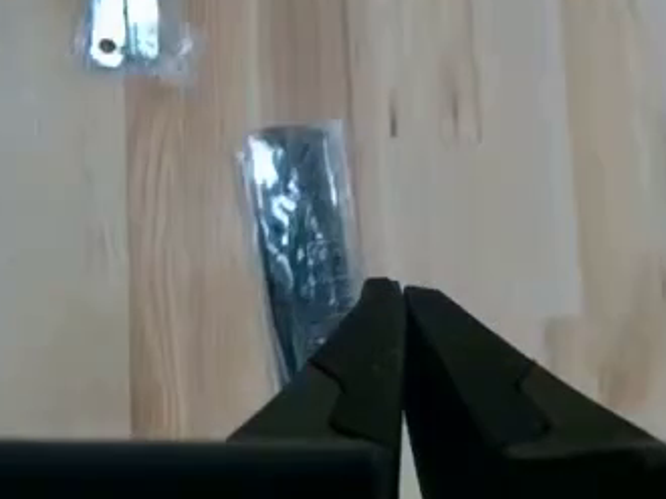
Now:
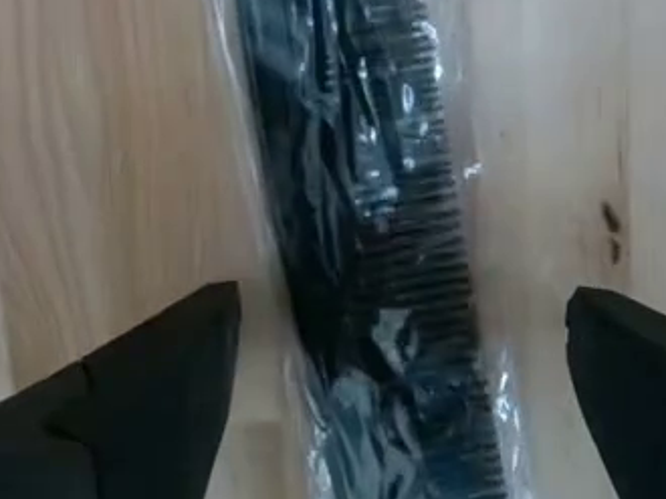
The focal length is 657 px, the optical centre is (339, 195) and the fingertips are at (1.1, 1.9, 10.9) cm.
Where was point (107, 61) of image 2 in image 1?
[197, 252]
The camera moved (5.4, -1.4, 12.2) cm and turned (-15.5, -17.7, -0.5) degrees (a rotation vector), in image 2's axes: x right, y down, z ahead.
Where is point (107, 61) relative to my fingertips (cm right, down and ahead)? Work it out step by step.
Same point in image 1: (197, 252)
Lens distortion: small
With the camera's turn undone = (197, 252) rotated by (15.5, 17.7, 0.5) degrees = (403, 72)
Disparity in x = 403 - 107 = 296 px
Pixels from centre = 403 - 339 = 64 px
Depth = (focal length * move right - pixels from centre * move ahead) / disparity = (657 * 5.4 - 64 * 12.2) / 296 = (3547.8 - 780.8) / 296 = 2767 / 296 = 9.3 cm
Right of the camera = (x - centre x) * depth / focal length = (107 - 339) * 9.3 / 657 = -3.3 cm
Down from the camera = (y - centre y) * depth / focal length = (61 - 195) * 9.3 / 657 = -1.9 cm
From the fingertips = (right, down, depth) - fingertips = (-3.3, -1.9, 9.3) - (1.1, 1.9, 10.9) = (-4.4, -3.8, -1.6) cm
If I closed now, would that point be between the fingertips? no
